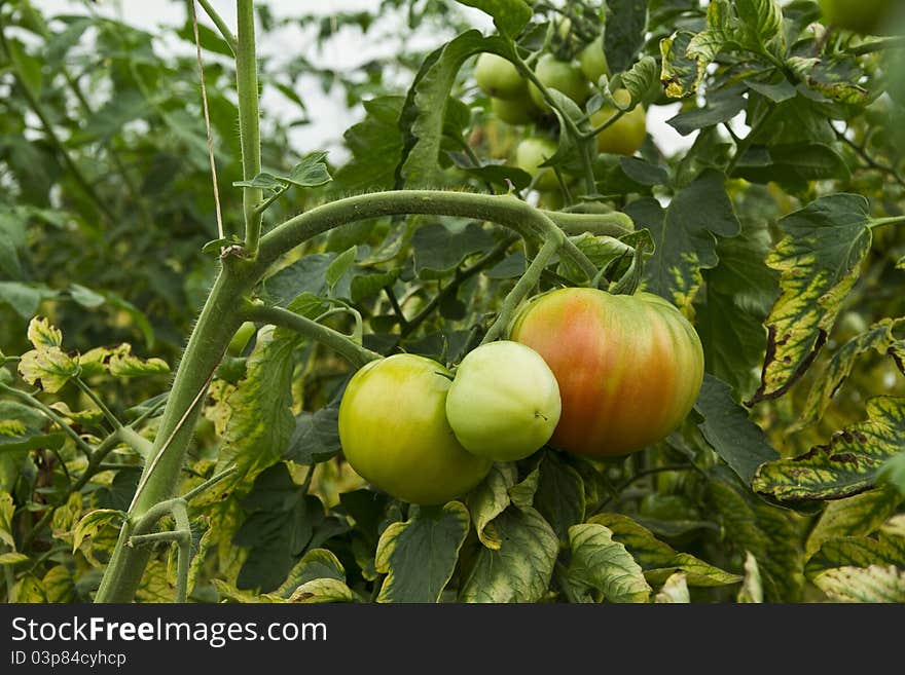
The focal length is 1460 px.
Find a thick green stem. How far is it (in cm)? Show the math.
Location: (311, 332)
Edges: (247, 305), (379, 358)
Size in pixels = √((379 − 247)² + (358 − 305)²) = 142 px
Actual size ≈ 6.4 cm
Depth = focal length × actual size / size in pixels = 1460 × 6.4 / 142 = 65.8 cm
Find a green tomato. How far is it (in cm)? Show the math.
Location: (406, 432)
Edges: (364, 366), (448, 500)
Size in pixels = √((448 − 364)² + (500 − 366)²) = 158 px
Actual size ≈ 6.8 cm
Depth = focal length × actual size / size in pixels = 1460 × 6.8 / 158 = 62.8 cm
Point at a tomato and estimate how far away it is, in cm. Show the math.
Location: (613, 366)
Edges: (535, 298), (677, 423)
Size in pixels = √((677 − 535)² + (423 − 298)²) = 189 px
Actual size ≈ 8.1 cm
Depth = focal length × actual size / size in pixels = 1460 × 8.1 / 189 = 62.6 cm
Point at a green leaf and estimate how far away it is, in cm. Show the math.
Location: (811, 283)
Edges: (770, 398), (844, 194)
Size in pixels = √((844 − 770)² + (398 − 194)²) = 217 px
Actual size ≈ 10.2 cm
Depth = focal length × actual size / size in pixels = 1460 × 10.2 / 217 = 68.6 cm
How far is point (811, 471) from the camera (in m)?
0.633
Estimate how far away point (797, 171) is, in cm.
81.4
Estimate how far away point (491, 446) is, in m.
0.592
